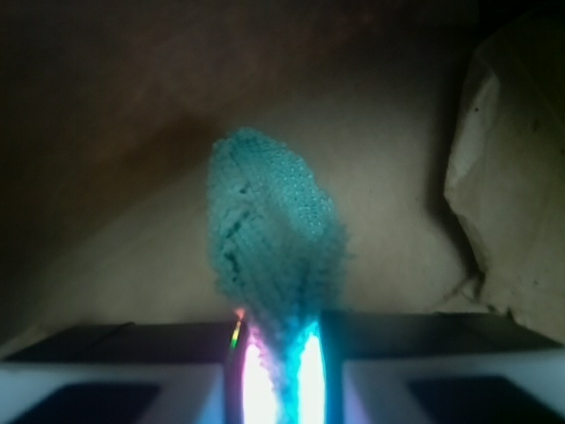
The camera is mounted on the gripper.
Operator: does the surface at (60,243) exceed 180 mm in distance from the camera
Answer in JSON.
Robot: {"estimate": false}
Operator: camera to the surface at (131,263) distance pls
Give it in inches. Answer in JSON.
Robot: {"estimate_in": 3.7}
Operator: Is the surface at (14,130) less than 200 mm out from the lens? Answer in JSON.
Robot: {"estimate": true}
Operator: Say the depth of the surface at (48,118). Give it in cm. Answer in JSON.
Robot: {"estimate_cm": 6.8}
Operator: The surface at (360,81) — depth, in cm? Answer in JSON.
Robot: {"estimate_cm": 10.2}
